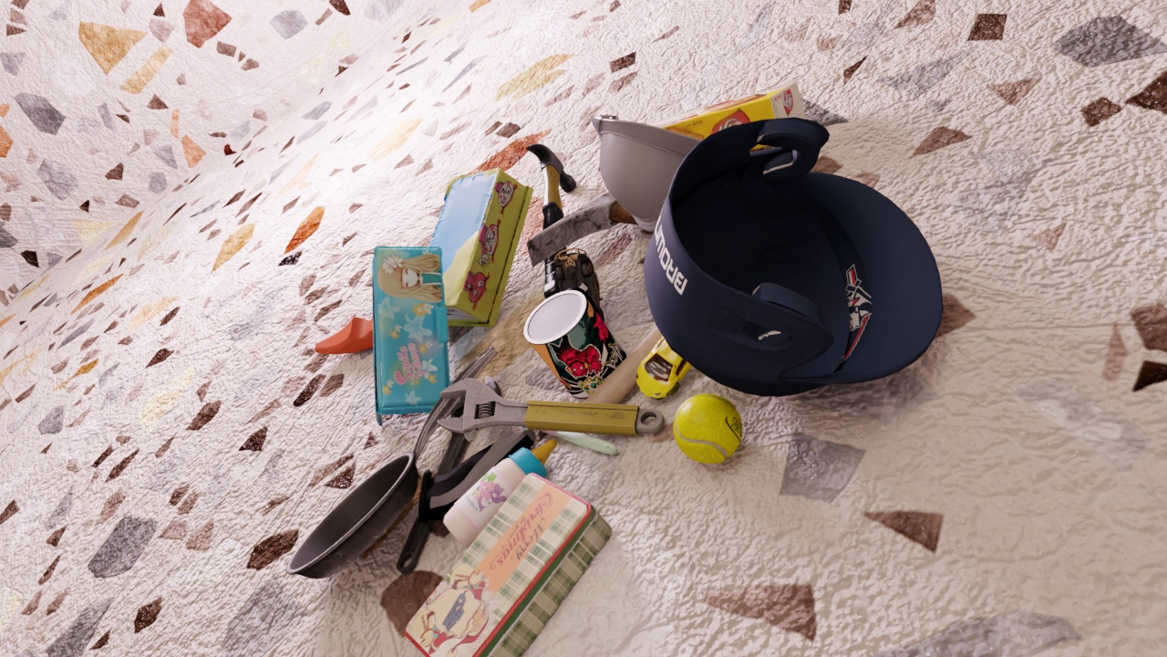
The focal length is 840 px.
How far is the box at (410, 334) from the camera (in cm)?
114.6
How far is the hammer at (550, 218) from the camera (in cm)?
120.3
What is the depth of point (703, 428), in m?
0.764
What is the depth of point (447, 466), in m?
0.994
